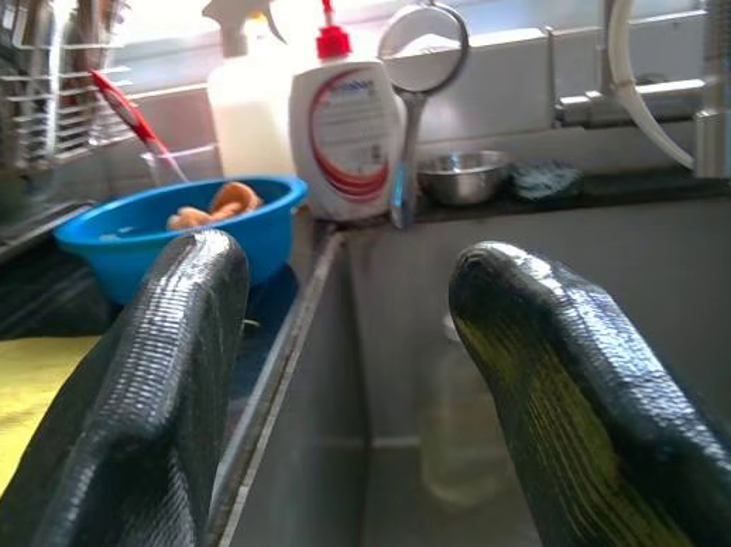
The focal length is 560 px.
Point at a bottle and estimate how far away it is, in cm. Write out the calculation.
Pixel: (346, 113)
Opposite edges: (346, 33), (346, 220)
Span in pixels = 220 - 33 = 187 px
Real span: about 15.9 cm
Distance = focal length * real span / span in pixels = 560 * 15.9 / 187 = 47.6 cm
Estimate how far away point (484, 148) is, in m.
0.516
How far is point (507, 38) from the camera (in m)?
0.502
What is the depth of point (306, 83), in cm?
46.8
